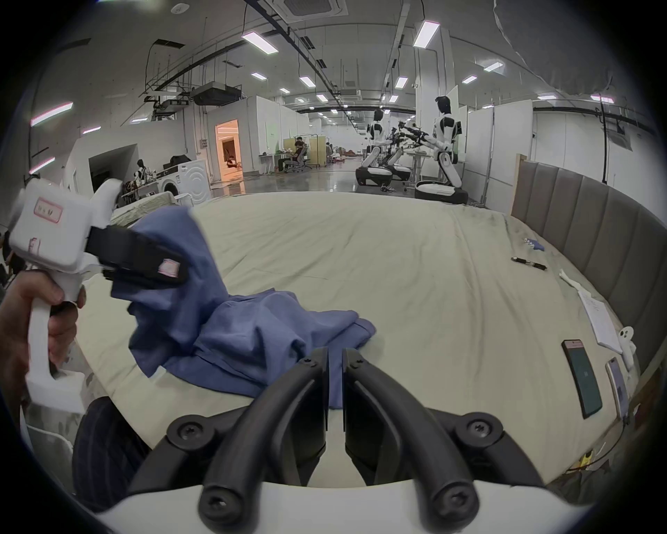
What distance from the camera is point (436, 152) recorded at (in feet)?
6.65

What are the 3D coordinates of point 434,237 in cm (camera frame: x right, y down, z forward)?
(29.0, -8.5, 51.5)

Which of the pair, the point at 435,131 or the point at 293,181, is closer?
the point at 435,131

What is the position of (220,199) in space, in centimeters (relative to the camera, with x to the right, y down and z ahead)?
(-73.3, -43.8, 109.8)

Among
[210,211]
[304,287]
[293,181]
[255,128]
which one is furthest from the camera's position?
[255,128]

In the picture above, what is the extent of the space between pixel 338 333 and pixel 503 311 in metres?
0.30

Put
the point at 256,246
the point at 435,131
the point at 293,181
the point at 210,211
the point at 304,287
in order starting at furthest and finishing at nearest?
the point at 293,181, the point at 435,131, the point at 210,211, the point at 256,246, the point at 304,287

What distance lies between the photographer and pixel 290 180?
4.93 meters

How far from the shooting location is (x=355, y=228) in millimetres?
568

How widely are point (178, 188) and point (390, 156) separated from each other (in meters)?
4.77

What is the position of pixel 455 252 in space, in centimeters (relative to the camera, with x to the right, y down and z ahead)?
(31.2, -3.9, 44.4)

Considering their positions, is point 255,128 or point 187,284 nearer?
point 187,284

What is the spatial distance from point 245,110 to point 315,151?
124.69 inches

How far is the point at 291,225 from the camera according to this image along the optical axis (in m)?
0.59

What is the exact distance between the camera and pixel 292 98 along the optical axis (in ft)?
19.82

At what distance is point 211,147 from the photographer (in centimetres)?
584.3

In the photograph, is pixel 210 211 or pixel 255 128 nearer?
pixel 210 211

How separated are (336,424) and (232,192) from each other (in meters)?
5.27

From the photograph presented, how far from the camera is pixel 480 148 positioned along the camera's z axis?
241.7cm

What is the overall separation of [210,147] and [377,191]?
7.01m

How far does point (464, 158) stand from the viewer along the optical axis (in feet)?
9.84

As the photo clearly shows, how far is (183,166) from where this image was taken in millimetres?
1891

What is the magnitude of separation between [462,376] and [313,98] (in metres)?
9.07
